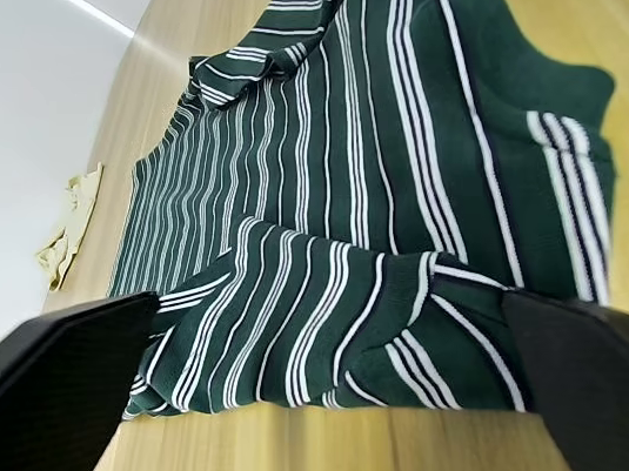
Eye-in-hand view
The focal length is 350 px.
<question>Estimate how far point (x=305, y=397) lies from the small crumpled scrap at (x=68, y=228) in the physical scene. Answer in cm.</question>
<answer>The distance is about 67.0cm.</answer>
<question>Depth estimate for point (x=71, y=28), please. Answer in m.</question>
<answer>I'd say 0.848m.</answer>
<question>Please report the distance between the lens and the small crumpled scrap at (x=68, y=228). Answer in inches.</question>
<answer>Approximately 25.4in.</answer>
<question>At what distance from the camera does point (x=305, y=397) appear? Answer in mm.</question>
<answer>142mm, roughly.</answer>
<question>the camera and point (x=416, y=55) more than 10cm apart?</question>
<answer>Yes.</answer>
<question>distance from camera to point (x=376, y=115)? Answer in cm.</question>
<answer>16.5cm, roughly.</answer>
